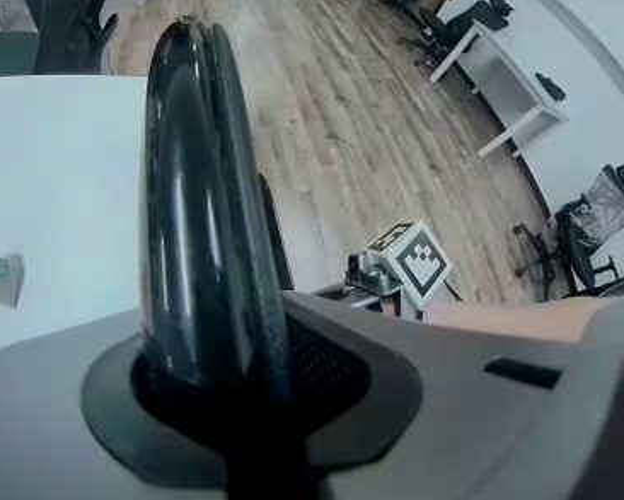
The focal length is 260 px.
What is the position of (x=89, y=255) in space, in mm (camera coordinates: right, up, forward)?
(-201, -19, 188)

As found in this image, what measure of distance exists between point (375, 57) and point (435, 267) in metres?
2.442

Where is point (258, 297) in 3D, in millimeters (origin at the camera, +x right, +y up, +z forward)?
(-15, -14, 77)

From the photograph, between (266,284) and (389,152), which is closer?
(266,284)

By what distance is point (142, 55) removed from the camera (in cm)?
94.2

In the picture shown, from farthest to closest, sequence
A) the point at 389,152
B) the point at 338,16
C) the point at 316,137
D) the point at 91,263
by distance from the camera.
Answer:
the point at 338,16, the point at 389,152, the point at 316,137, the point at 91,263

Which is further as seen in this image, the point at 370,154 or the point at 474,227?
the point at 474,227

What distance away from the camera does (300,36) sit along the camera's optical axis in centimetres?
158.7

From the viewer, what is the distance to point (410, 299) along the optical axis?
0.269 m

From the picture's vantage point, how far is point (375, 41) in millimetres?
2076

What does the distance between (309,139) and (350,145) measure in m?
0.267

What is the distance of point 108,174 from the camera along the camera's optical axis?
202 mm

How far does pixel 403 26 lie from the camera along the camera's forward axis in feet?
8.501

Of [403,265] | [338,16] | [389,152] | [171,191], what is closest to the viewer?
[171,191]

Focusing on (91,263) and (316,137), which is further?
(316,137)

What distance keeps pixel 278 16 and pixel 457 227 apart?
7.009 ft

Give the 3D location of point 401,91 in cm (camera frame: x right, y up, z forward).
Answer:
(82.2, 125.8, 191.0)

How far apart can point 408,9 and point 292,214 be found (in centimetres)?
398.1

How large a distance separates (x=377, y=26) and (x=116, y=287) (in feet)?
11.116

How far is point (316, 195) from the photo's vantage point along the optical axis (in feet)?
4.054

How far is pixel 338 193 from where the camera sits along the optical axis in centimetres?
130.2

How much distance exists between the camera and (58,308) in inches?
6.63

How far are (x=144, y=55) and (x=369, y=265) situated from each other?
1.590 meters
